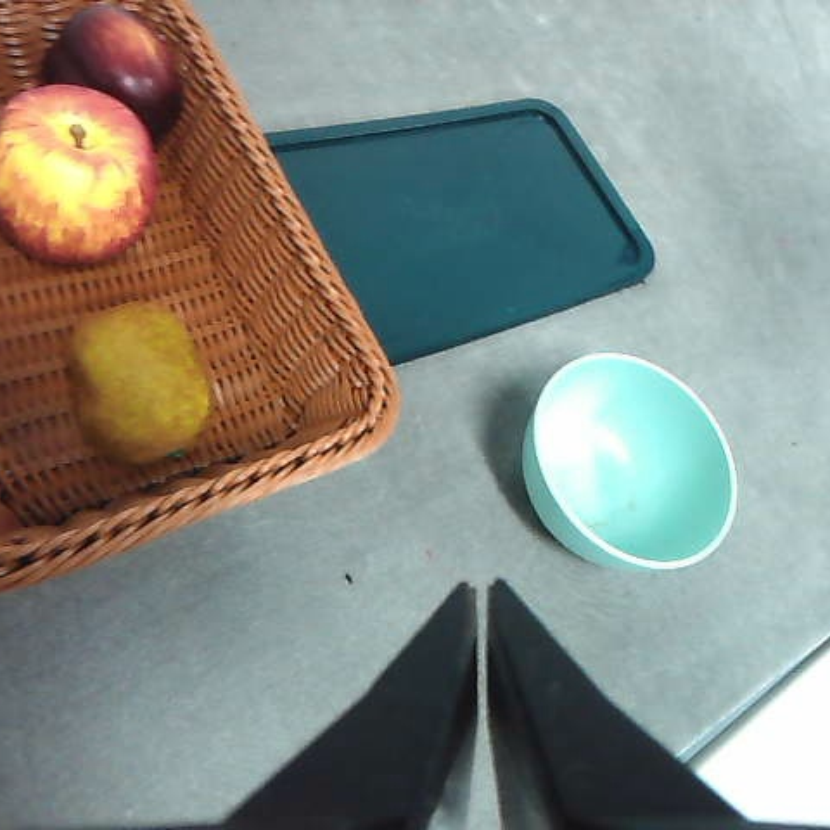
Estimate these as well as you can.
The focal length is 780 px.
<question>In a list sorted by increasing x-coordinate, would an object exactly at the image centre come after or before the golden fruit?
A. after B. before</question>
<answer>A.</answer>
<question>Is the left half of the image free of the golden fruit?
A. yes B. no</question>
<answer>B.</answer>
